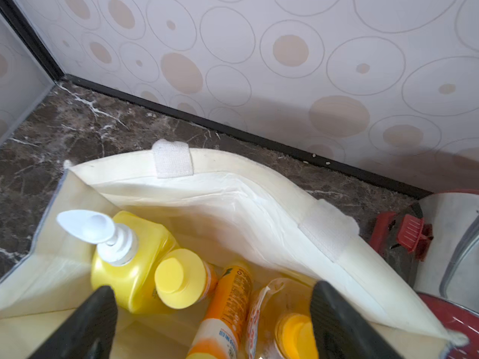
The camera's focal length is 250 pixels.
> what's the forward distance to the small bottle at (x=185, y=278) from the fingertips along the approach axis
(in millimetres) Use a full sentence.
Looking down the gripper's axis, the fingertips are behind the small bottle at (x=185, y=278) by 97 millimetres.
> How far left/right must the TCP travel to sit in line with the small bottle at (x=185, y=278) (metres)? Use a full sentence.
The off-center distance of the small bottle at (x=185, y=278) from the gripper centerline is 0.027 metres left.
